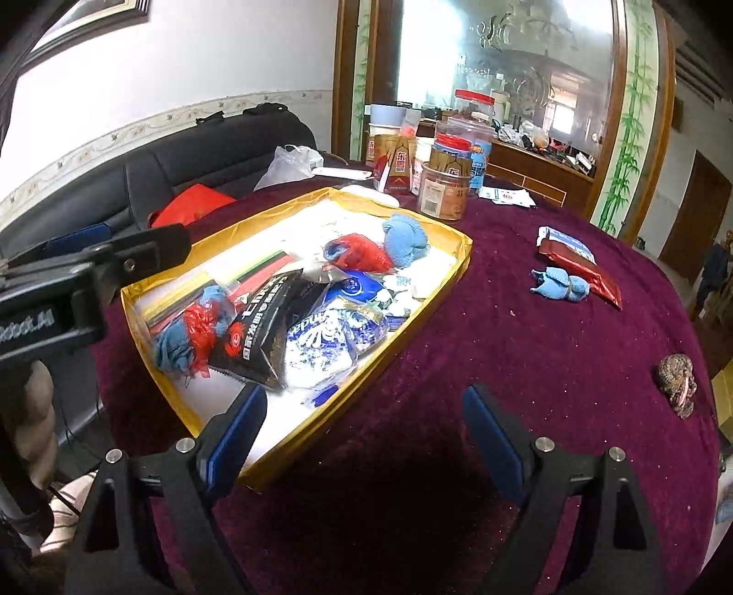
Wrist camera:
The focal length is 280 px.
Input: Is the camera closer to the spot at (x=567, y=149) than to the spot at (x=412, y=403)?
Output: no
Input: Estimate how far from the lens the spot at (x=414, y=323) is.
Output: 8.2 in
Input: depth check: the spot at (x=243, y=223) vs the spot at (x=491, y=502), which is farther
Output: the spot at (x=243, y=223)
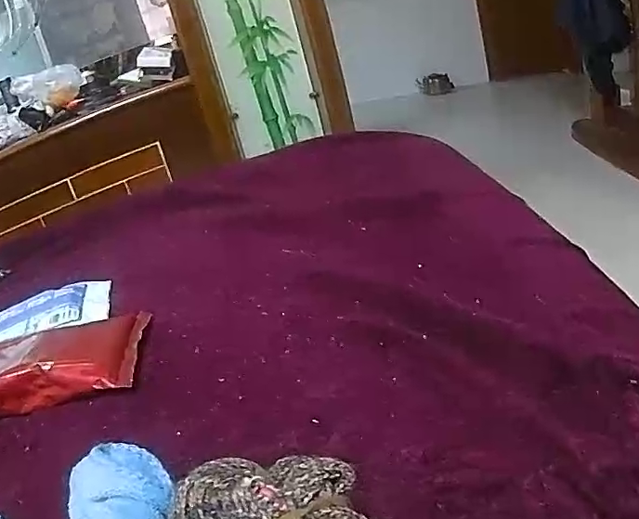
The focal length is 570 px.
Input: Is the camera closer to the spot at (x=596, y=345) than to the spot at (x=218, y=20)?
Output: yes
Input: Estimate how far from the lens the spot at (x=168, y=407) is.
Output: 11.1 in
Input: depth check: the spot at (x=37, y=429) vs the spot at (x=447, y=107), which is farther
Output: the spot at (x=447, y=107)
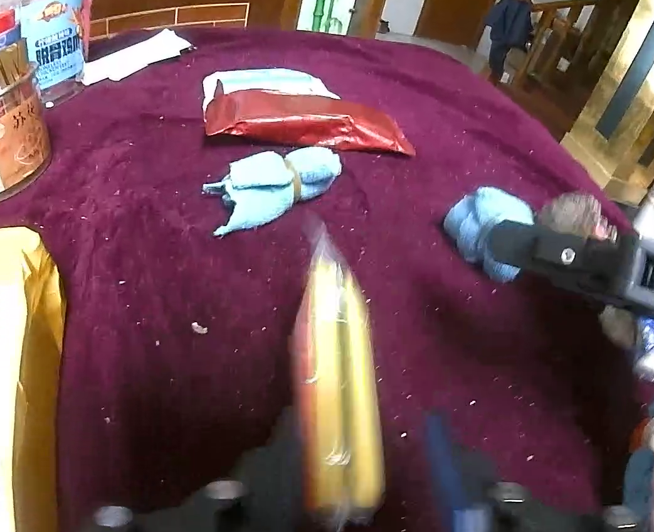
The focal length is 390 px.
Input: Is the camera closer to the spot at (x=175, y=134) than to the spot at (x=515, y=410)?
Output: no
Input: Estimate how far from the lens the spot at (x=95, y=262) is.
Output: 7.2 in
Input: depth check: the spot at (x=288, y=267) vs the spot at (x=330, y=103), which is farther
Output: the spot at (x=330, y=103)
